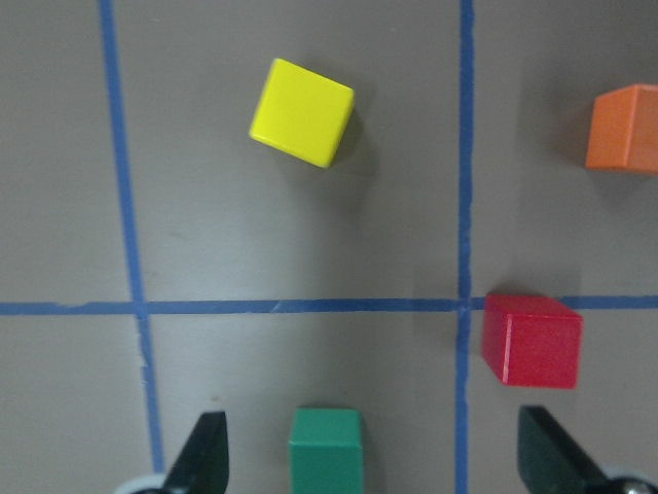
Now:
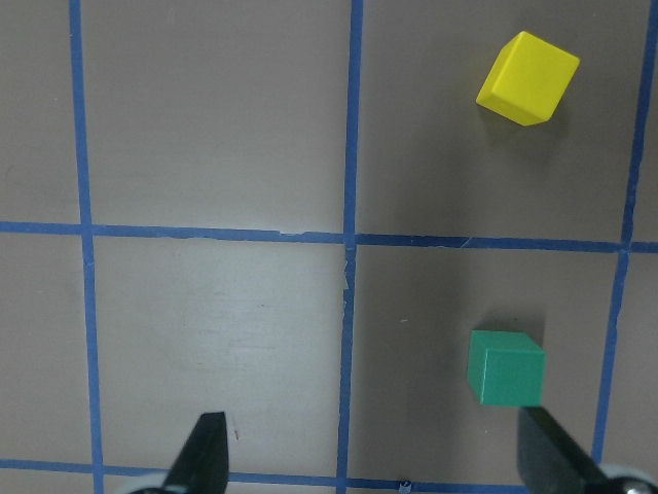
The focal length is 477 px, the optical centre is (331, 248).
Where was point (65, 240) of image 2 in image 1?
out of view
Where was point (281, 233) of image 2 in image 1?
[60, 304]
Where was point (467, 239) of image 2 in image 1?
[276, 302]
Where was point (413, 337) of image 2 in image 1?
[227, 418]
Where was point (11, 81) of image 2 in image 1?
out of view
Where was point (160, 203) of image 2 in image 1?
out of view
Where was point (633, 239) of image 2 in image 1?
[473, 294]
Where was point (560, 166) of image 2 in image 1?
[377, 212]
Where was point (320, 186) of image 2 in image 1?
[98, 249]
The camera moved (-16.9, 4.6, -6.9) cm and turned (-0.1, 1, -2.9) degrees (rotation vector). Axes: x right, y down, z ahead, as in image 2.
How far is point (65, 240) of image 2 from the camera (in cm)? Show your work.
Match in image 1: out of view, so can't triangulate
Depth ≈ 43.5 cm
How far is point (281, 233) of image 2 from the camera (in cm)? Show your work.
Match in image 1: (60, 304)
Lens distortion: small
Without the rotation = (60, 304) rotated by (0.1, -1, 2.9) degrees = (46, 290)
Disparity in x = 46 − 281 = -235 px
Pixels from centre = 46 − 331 = -285 px
Depth = (focal length × move right − pixels from centre × move ahead) ÷ disparity = (477 × (-16.9) − (-285) × (-6.9)) ÷ (-235) = (-8061.3 − 1966.5) ÷ (-235) = -10027.8 ÷ (-235) = 42.7 cm
